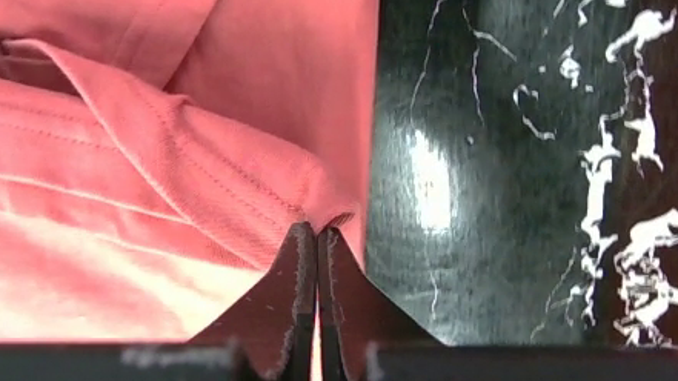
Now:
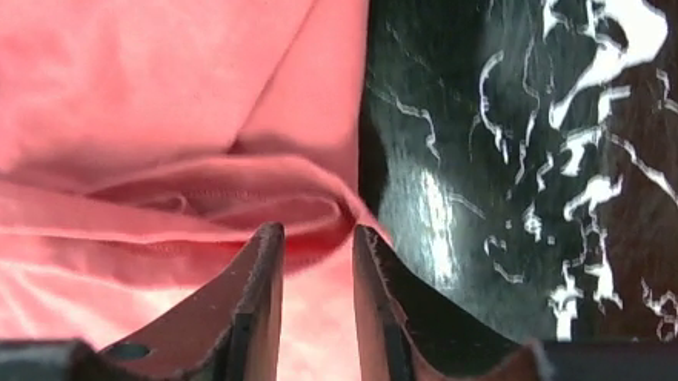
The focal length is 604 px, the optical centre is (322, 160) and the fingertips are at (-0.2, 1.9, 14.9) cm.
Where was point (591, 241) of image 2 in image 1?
[634, 88]
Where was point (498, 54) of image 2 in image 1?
out of view
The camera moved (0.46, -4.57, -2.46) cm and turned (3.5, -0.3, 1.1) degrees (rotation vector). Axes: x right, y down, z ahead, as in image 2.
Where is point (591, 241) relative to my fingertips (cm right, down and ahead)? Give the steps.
In image 1: (634, 88)
Lens distortion: small
Without the rotation = (634, 88) rotated by (-3.5, 0.3, -1.1) degrees = (635, 119)
Shift in y = 119 - 241 = -122 px
Pixels from centre = 119 - 160 = -41 px
Depth = (focal length * move down - pixels from centre * move ahead) / shift = (604 * (-4.57) - (-41) * (-2.46)) / (-122) = (-2760.28 - 100.86) / (-122) = -2861.14 / (-122) = 23.5 cm
Right of the camera = (x - centre x) * depth / focal length = (591 - 322) * 23.5 / 604 = 10.5 cm
Down from the camera = (y - centre y) * depth / focal length = (241 - 160) * 23.5 / 604 = 3.2 cm
Offset = (right, down, depth) - fingertips = (10.5, 3.2, 23.5) - (-0.2, 1.9, 14.9) = (10.7, 1.3, 8.6) cm
Between the fingers? no
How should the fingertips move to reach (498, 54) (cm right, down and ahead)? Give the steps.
In image 1: out of view, so can't triangulate
Depth by eye ~ 21.0 cm
Right of the camera = (x - centre x) * depth / focal length = (498 - 322) * 21.0 / 604 = 6.1 cm
Down from the camera = (y - centre y) * depth / focal length = (54 - 160) * 21.0 / 604 = -3.7 cm
Offset = (right, down, depth) - fingertips = (6.1, -3.7, 21.0) - (-0.2, 1.9, 14.9) = (6.3, -5.6, 6.1) cm
Between the fingers? no
